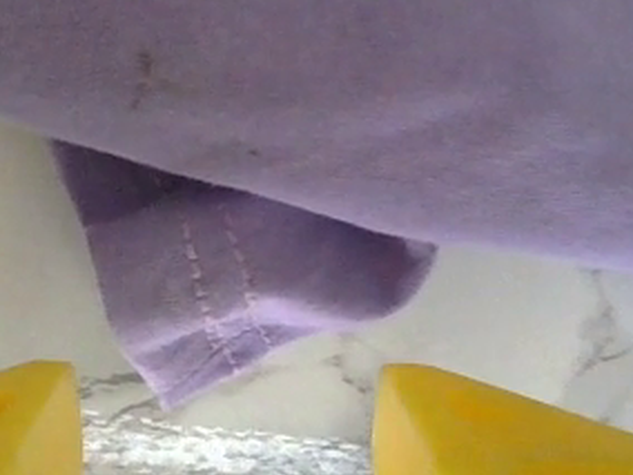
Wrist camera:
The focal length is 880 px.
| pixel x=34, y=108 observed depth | 10.8 centimetres |
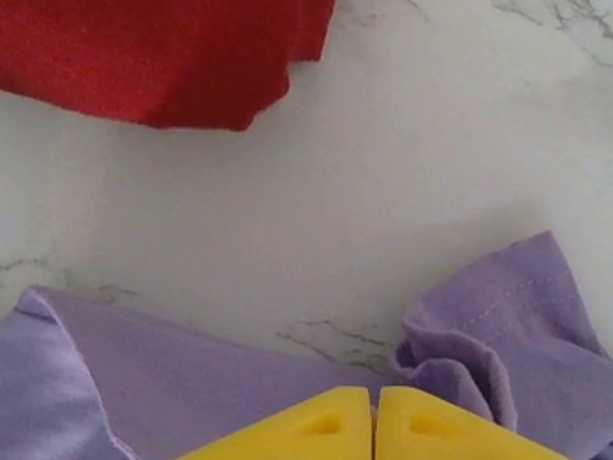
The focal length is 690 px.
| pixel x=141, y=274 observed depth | 19.3 centimetres |
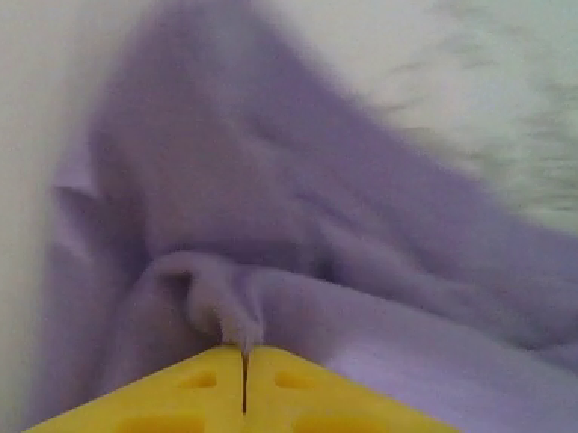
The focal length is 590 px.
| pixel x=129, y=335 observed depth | 9.5 centimetres |
